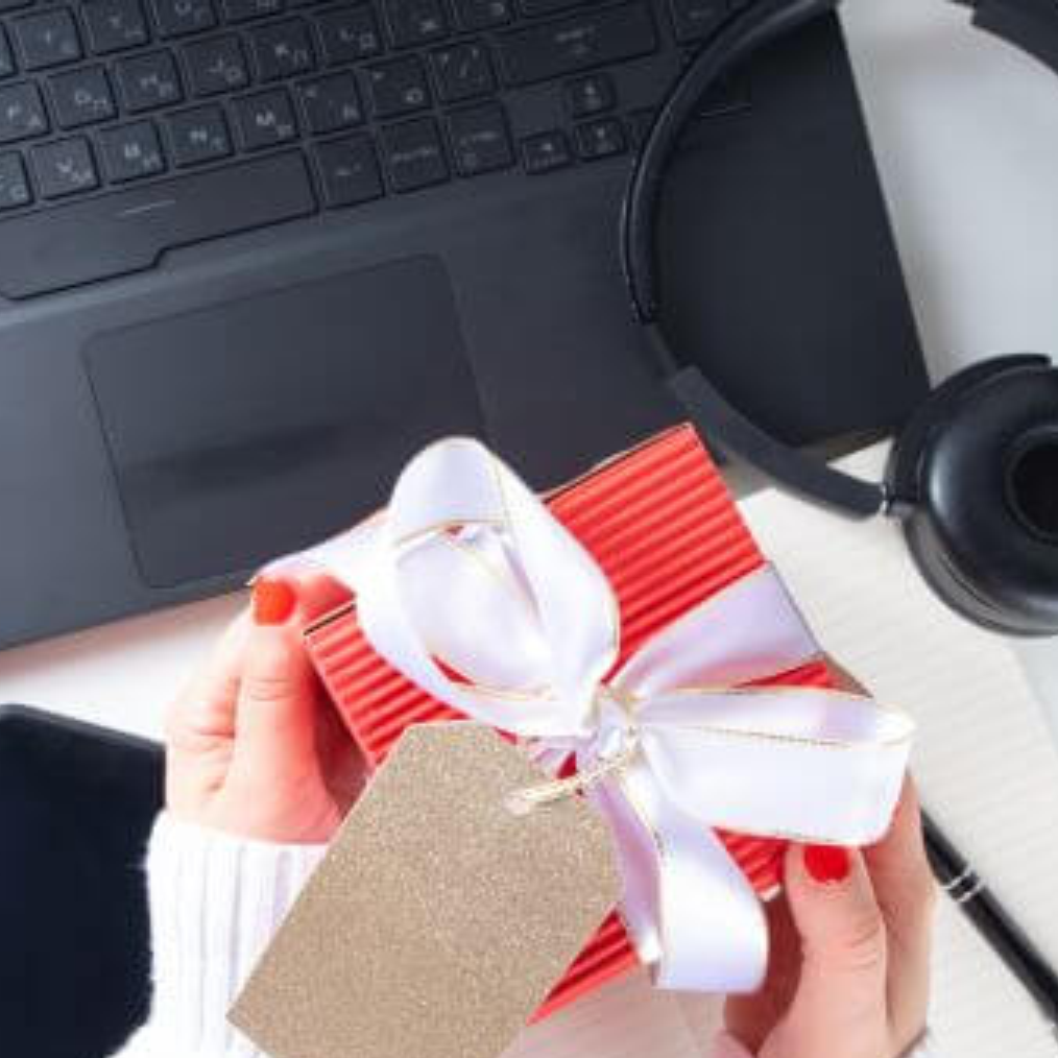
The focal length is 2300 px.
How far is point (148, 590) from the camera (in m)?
0.664
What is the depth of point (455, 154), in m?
0.674
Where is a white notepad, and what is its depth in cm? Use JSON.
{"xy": [996, 1050], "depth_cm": 66.0}
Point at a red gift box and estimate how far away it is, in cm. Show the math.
Pixel: (652, 583)
Endpoints: (539, 1015), (708, 458)
Size in the image = √((708 − 539)² + (1015 − 458)²) = 582 px
True size ≈ 13.3 cm
Depth = focal length × true size ÷ size in the image = 2300 × 13.3 ÷ 582 = 52.6 cm
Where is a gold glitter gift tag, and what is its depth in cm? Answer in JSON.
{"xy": [427, 937], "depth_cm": 46.8}
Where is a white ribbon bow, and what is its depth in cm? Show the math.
Pixel: (633, 721)
Endpoints: (383, 514), (871, 840)
Size in the image = √((871 − 383)² + (840 − 514)²) = 587 px
True size ≈ 12.8 cm
Depth = focal length × true size ÷ size in the image = 2300 × 12.8 ÷ 587 = 50.2 cm
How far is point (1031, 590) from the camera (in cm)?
61.7
